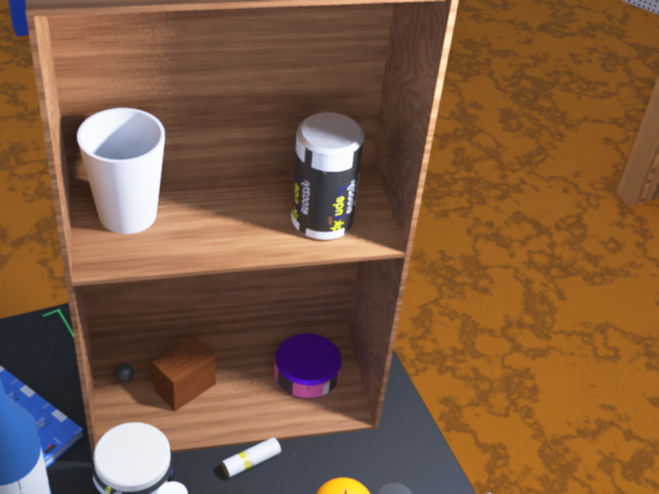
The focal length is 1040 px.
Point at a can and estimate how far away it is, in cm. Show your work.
Position in the image: (307, 365)
Opposite edges: (274, 365), (340, 365)
Apparent size = 340 - 274 = 66 px
Real size: about 8.3 cm
Depth = focal length * real size / apparent size = 1040 * 8.3 / 66 = 130.8 cm
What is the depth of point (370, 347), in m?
1.28
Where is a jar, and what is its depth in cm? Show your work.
Position in the image: (132, 460)
Opposite edges: (93, 458), (173, 458)
Apparent size = 173 - 93 = 80 px
Real size: about 8.5 cm
Depth = focal length * real size / apparent size = 1040 * 8.5 / 80 = 110.5 cm
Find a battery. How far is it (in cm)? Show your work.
Position in the image: (250, 457)
Opposite edges: (223, 470), (278, 444)
Apparent size = sqrt((278 - 223)^2 + (470 - 444)^2) = 61 px
Real size: about 7.3 cm
Depth = focal length * real size / apparent size = 1040 * 7.3 / 61 = 124.5 cm
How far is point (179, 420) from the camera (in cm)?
128.3
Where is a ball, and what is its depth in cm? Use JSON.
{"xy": [123, 372], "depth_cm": 130.0}
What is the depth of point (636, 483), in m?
2.12
